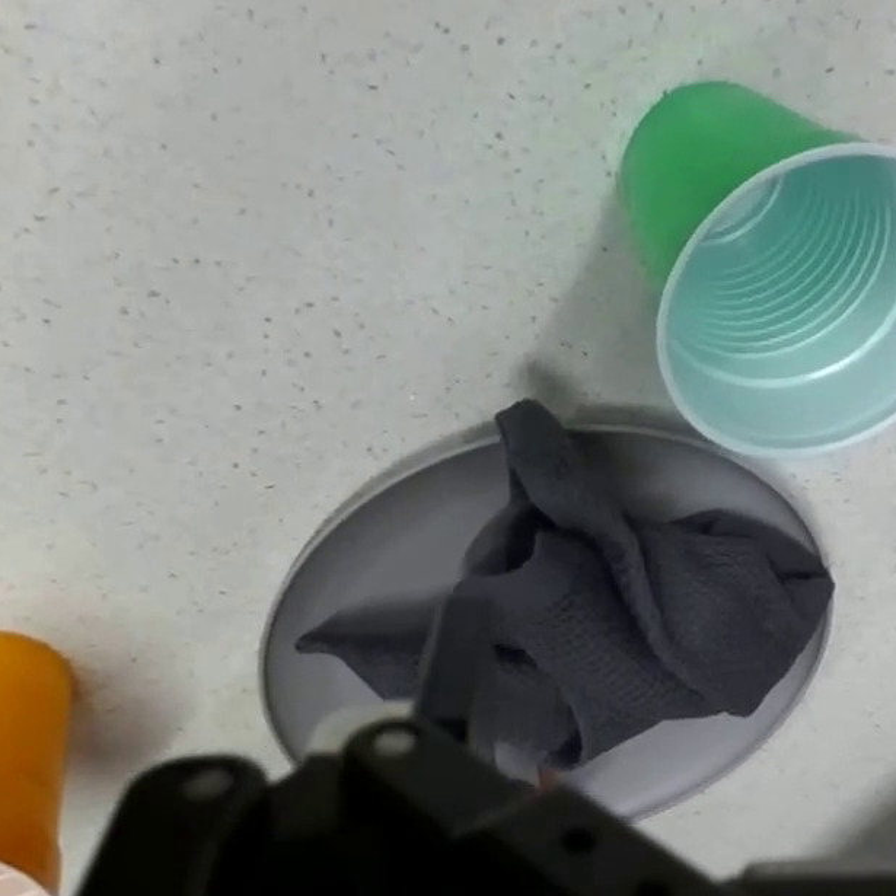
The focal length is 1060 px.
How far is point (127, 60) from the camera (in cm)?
32.0
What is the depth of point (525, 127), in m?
0.35
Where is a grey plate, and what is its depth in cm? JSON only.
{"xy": [385, 558], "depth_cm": 44.9}
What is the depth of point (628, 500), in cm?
45.5
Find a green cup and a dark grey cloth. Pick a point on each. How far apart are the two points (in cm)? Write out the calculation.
Green cup: pixel (806, 230), depth ≈ 35.9 cm
Dark grey cloth: pixel (657, 617), depth ≈ 40.4 cm
Difference in the image plane ≈ 14.3 cm
Depth difference = 40.4 - 35.9 = 4.5 cm
Total distance = √(difference in the image plane² + depth difference²) = √(14.3² + 4.5²) = 15.0 cm
